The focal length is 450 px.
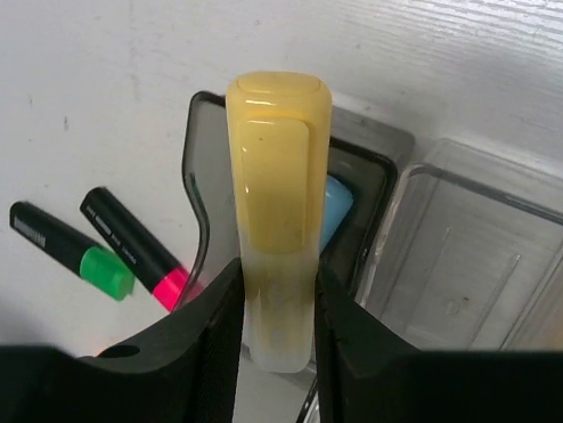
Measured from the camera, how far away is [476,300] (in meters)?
0.210

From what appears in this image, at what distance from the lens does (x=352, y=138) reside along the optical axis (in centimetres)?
21.0

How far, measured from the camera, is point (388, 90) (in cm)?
19.7

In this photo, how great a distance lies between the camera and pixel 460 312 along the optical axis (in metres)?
0.215

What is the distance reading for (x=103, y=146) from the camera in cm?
27.9

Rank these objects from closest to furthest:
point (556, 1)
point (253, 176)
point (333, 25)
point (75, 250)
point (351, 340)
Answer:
1. point (351, 340)
2. point (253, 176)
3. point (556, 1)
4. point (333, 25)
5. point (75, 250)

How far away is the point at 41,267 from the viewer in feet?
1.136

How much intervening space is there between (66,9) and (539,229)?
0.893ft

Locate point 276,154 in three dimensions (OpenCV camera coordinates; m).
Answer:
(-0.001, -0.014, 0.107)

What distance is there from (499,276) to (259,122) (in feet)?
0.503

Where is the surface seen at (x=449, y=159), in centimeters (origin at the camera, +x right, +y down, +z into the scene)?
(7.1, -2.2, 18.6)

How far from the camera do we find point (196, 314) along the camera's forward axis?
10.0 centimetres

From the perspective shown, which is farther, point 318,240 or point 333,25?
point 333,25

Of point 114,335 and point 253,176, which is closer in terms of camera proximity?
point 253,176

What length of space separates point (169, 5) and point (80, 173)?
12.7cm

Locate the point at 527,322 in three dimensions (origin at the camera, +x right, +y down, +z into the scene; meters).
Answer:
(0.116, 0.052, 0.203)

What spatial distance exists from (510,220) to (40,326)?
1.192ft

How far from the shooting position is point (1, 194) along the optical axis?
337mm

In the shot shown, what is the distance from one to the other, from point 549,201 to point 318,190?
103mm

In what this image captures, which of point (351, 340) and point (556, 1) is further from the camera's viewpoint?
point (556, 1)

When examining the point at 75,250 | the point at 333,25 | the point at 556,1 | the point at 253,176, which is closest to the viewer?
the point at 253,176

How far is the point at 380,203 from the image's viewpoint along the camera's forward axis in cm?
14.9

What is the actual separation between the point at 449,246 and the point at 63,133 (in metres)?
0.243
